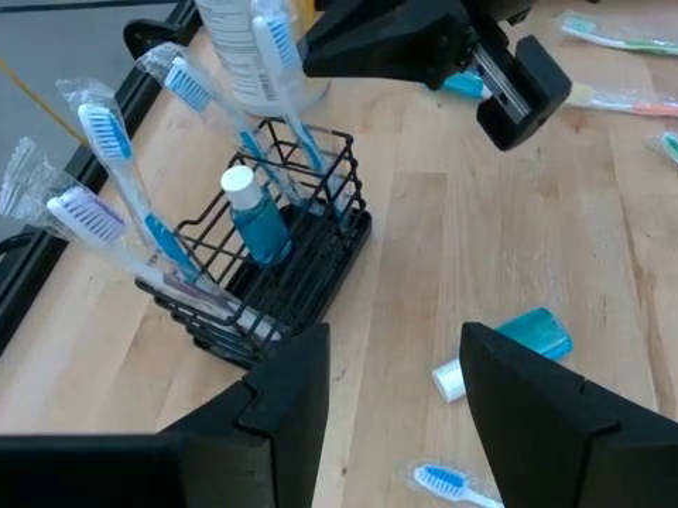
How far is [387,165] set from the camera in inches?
16.64

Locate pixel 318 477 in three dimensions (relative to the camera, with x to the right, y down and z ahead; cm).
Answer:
(-1.3, 14.1, 28.5)

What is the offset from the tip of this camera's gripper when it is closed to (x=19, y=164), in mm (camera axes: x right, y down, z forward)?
(-131, -53, 62)

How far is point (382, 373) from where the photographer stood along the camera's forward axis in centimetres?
31.6

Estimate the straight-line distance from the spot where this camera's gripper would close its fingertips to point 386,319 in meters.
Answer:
0.231

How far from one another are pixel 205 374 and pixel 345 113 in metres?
0.290

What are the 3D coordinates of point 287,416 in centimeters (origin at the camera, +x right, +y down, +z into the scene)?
(-0.7, 2.4, 6.6)

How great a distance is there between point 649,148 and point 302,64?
32.2 cm

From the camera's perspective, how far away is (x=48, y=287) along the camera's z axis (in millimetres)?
410

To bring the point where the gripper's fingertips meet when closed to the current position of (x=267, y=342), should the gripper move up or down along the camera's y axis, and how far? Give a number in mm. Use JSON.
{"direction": "down", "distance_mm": 37}

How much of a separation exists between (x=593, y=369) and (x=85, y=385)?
36.4 centimetres

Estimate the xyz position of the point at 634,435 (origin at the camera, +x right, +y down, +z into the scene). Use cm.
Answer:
(3.8, 2.3, 5.6)

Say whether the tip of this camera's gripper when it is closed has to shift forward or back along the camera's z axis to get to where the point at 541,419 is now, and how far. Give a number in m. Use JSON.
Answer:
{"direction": "back", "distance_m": 0.040}

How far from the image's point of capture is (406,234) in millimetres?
376

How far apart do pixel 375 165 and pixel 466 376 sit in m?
0.342

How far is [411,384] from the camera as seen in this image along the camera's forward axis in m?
0.307

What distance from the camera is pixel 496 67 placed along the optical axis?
0.743 feet

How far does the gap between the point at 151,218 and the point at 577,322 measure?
0.930 feet

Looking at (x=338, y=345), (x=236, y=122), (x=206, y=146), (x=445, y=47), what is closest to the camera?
(x=445, y=47)

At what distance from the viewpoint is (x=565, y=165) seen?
0.387 m

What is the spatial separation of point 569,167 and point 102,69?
2418 millimetres

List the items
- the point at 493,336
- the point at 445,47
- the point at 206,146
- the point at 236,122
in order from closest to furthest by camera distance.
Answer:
the point at 493,336
the point at 445,47
the point at 236,122
the point at 206,146

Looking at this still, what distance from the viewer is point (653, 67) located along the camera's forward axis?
0.437 m

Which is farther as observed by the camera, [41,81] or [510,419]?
[41,81]

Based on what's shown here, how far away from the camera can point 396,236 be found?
377 millimetres

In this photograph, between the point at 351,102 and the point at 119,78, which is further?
the point at 119,78
